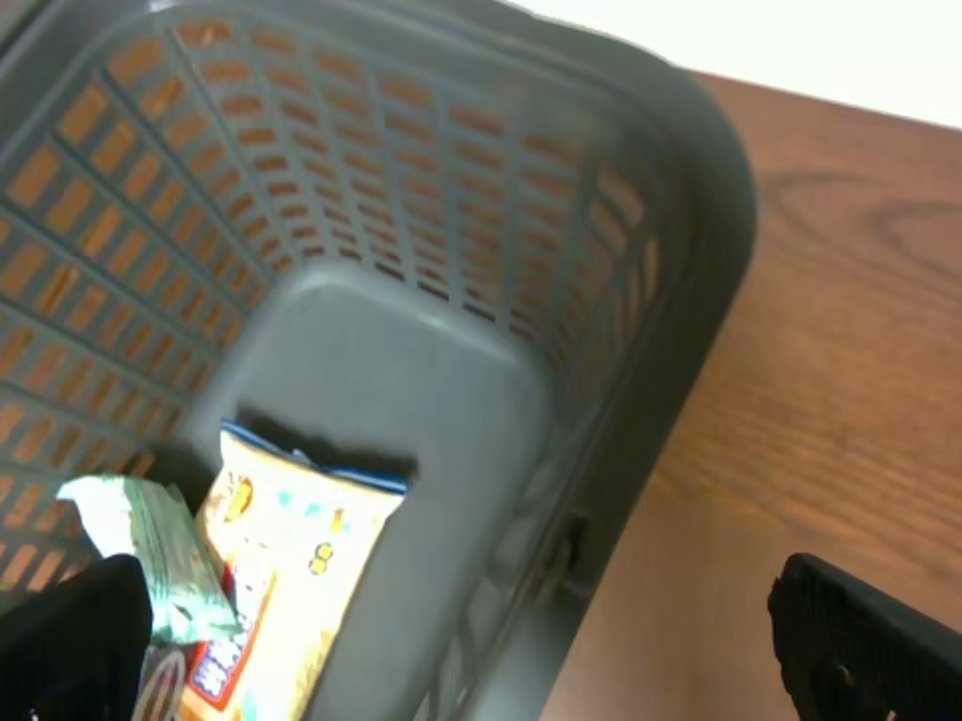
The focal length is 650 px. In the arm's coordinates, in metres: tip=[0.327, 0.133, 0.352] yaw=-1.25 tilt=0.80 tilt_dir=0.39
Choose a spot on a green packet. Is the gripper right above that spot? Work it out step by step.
Green packet: pixel (135, 517)
Going straight down, the gripper lands at: (489, 590)
Gap right in the picture ≈ -0.200 m
Gap up in the picture ≈ 0.037 m
Picture right, in the arm's axes = (cos(yaw), sin(yaw)) = (cos(-1.25), sin(-1.25)) = (0.315, -0.949)
Picture up, in the arm's axes = (-sin(yaw), cos(yaw)) = (0.949, 0.315)
Move = gap right × picture right + gap up × picture up = -0.200 × (0.315, -0.949) + 0.037 × (0.949, 0.315) = (-0.028, 0.201) m
New position = tip + move = (0.327, 0.133) + (-0.028, 0.201) = (0.299, 0.334) m
Length of the move = √((-0.028)² + 0.201²) = 0.203 m
Lined up (within 0.02 m)? 0.203 ≥ 0.02, so no
